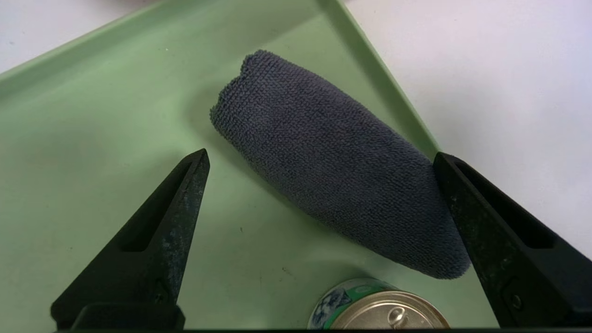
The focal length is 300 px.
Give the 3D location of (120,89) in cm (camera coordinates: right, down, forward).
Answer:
(-9.2, -4.0, 15.7)

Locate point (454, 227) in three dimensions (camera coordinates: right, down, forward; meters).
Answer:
(0.066, 0.025, 0.124)

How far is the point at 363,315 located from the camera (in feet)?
0.424

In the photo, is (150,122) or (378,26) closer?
(150,122)

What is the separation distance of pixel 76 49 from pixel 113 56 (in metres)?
0.017

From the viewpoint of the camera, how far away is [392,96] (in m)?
0.180

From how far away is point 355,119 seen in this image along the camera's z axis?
11.9cm

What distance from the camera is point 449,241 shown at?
0.408 feet

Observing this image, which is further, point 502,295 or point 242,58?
point 242,58

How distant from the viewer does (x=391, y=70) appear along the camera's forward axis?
0.188 metres

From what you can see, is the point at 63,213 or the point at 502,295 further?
the point at 63,213

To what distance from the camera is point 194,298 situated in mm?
150

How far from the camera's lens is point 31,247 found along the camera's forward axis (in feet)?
0.463

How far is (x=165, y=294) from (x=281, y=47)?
0.144 m

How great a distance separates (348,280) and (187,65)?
14.7 cm

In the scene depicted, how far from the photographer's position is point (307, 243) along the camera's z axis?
0.163m

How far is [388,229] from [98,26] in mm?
179

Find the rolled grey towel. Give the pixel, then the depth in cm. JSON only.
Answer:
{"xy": [334, 162], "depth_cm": 11.8}
